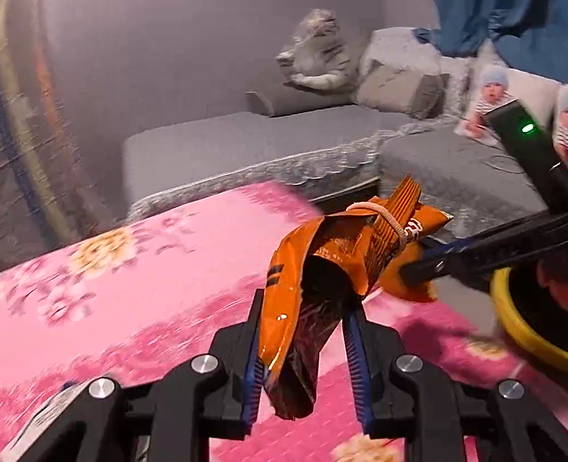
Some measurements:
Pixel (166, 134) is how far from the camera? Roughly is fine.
166 centimetres.
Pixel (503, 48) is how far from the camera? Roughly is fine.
123 centimetres.
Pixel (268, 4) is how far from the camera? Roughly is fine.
178 centimetres.
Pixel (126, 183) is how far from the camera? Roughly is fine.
118 centimetres.
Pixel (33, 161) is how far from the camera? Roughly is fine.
110 centimetres.
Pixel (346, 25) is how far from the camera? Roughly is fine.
192 centimetres.
